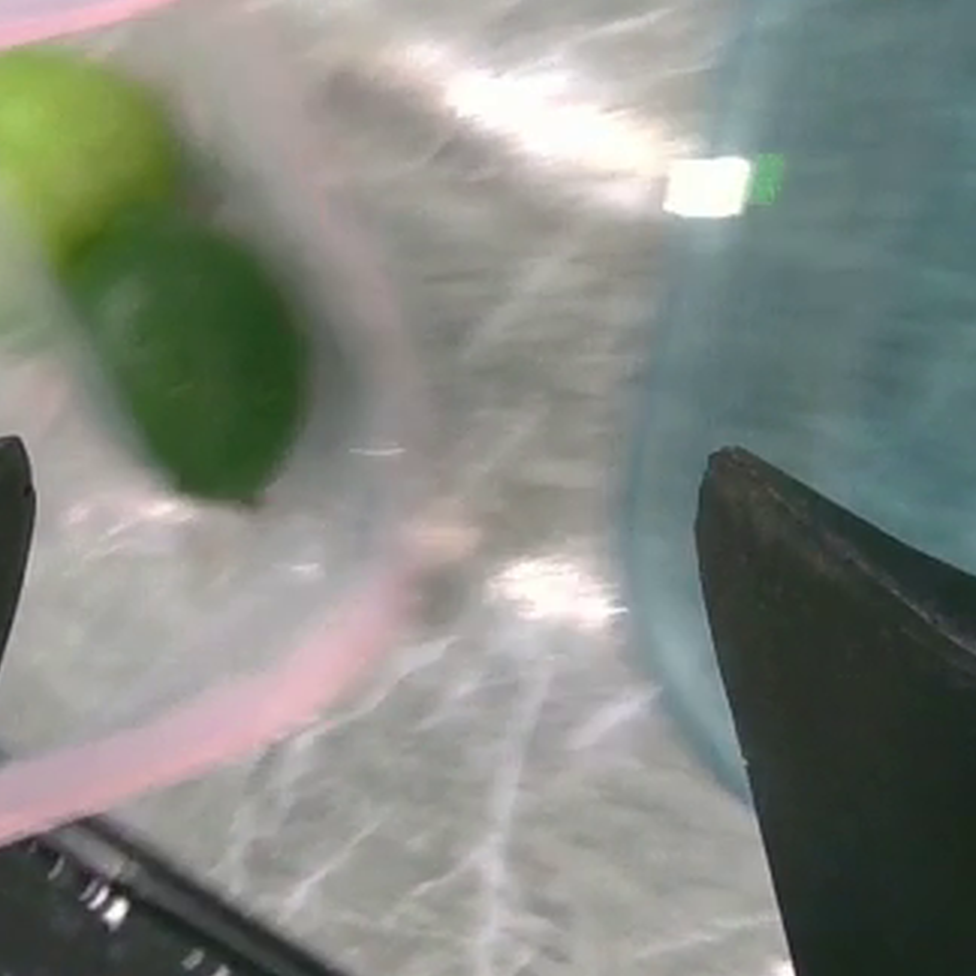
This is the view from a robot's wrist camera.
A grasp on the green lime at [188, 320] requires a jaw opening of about 5.9 centimetres.
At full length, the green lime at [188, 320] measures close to 8.6 centimetres.
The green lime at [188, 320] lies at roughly 32.9 centimetres from the camera.
